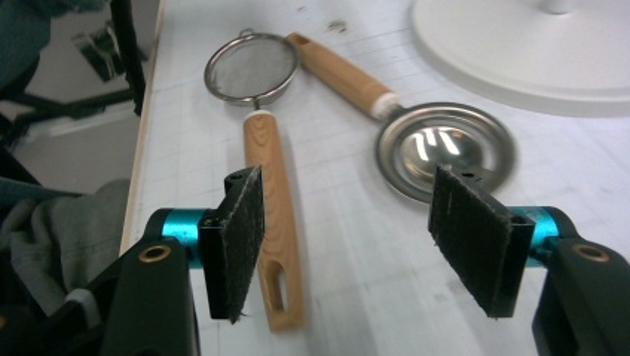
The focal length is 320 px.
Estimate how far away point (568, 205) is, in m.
0.159
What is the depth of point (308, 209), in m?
0.179
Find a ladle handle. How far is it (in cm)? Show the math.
Position in the image: (361, 89)
Edge pixels: (331, 86), (348, 62)
Size in the image = √((348 - 331)² + (86 - 62)²) = 29 px
Actual size ≈ 2.0 cm
Depth = focal length × actual size / size in the image = 320 × 2.0 / 29 = 22.1 cm
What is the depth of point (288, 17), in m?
0.311
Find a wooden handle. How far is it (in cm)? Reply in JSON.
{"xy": [278, 260], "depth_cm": 14.5}
